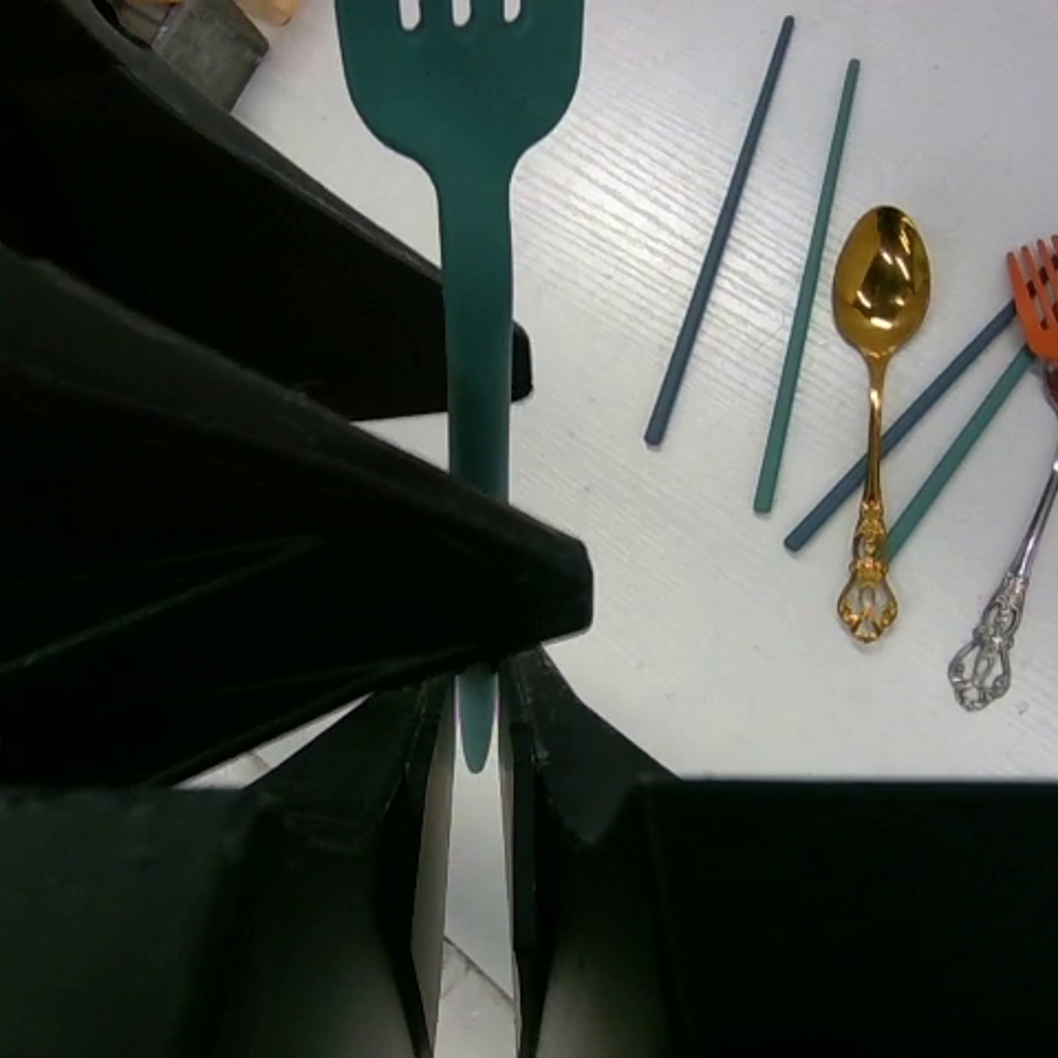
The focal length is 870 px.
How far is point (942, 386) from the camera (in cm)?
32.6
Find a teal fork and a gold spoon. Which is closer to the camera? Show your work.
Teal fork: at (461, 98), depth ~ 9.7 cm
Gold spoon: at (882, 281), depth ~ 32.2 cm
Compare the depths: 9.7 < 32.2
Answer: teal fork
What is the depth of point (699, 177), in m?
0.36
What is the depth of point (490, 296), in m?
0.10
